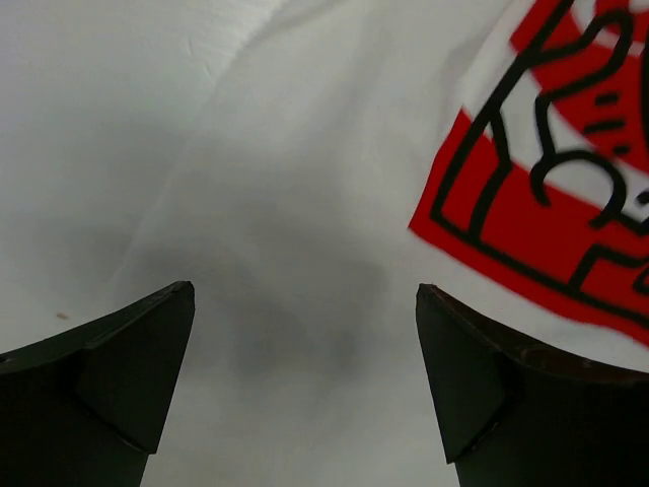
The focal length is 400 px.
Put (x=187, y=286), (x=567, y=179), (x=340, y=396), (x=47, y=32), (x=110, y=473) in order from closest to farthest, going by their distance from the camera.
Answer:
(x=110, y=473), (x=187, y=286), (x=47, y=32), (x=567, y=179), (x=340, y=396)

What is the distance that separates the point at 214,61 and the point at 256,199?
6.6 cm

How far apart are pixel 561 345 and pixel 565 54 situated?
0.168 m

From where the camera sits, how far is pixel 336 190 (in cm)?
20.4

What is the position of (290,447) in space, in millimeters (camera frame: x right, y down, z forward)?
(-17, 126, 248)

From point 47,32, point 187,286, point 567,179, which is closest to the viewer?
point 187,286

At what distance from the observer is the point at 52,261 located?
0.198 metres

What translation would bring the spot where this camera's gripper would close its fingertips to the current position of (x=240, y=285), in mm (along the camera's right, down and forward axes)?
(-35, 4, 63)

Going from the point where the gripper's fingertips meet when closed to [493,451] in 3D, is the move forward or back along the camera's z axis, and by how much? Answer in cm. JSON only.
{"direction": "back", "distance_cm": 6.6}

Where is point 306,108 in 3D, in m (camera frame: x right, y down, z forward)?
(-0.005, -0.067, 0.191)

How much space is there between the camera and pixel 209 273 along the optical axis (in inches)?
8.23

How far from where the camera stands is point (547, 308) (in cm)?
23.7

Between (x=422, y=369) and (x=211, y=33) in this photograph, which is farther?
(x=422, y=369)

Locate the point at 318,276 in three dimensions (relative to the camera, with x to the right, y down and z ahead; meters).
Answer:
(0.001, 0.016, 0.216)

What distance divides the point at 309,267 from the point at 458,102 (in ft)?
0.369

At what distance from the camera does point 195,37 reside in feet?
0.579

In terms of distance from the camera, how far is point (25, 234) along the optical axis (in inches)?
7.61

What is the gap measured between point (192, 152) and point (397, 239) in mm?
114

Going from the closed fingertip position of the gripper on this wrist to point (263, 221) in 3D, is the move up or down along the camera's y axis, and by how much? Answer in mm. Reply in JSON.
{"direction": "up", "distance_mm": 30}

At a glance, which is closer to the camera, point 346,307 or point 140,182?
point 140,182

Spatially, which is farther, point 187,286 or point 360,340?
point 360,340

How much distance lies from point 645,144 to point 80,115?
0.286 m

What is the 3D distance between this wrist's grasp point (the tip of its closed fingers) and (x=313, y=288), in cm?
6.9

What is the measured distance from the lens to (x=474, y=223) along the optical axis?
217 millimetres

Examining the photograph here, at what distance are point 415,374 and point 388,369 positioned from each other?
1.7 cm

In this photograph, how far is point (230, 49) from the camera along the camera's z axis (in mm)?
180

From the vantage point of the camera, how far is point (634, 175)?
0.216 m
